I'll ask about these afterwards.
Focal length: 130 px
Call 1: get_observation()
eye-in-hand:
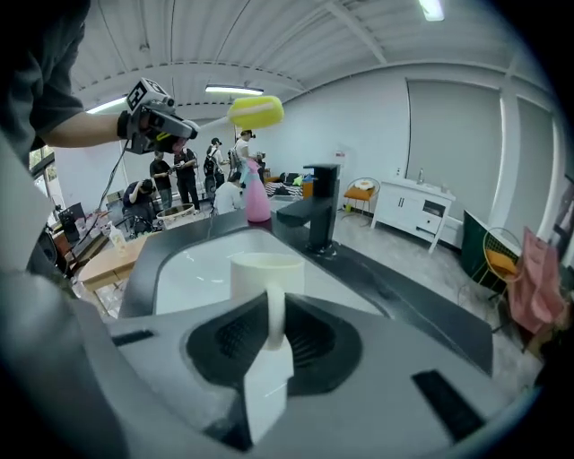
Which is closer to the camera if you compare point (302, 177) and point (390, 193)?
Point (390, 193).
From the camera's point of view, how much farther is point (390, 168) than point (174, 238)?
1.38m.
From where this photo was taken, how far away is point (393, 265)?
1.19m.
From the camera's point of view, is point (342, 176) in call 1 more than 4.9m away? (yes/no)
No.
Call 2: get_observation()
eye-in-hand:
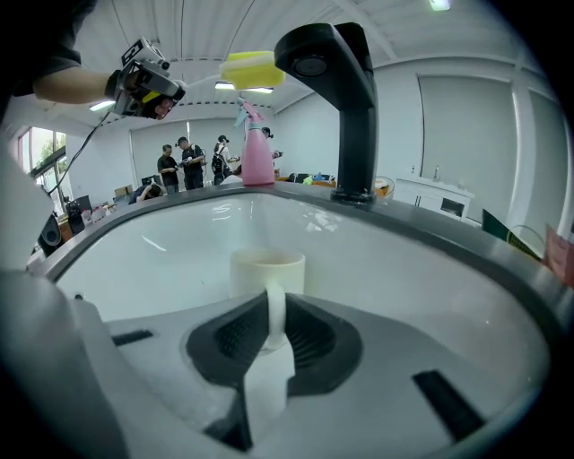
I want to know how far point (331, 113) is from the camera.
2.23m.
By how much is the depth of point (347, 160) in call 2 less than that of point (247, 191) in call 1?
0.27m.
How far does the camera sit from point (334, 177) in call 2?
2.74m.
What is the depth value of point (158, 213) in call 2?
0.21m.
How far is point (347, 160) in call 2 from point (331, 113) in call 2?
3.32m.
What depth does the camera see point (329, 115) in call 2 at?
2.28m.
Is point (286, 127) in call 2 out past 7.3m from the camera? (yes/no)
No.
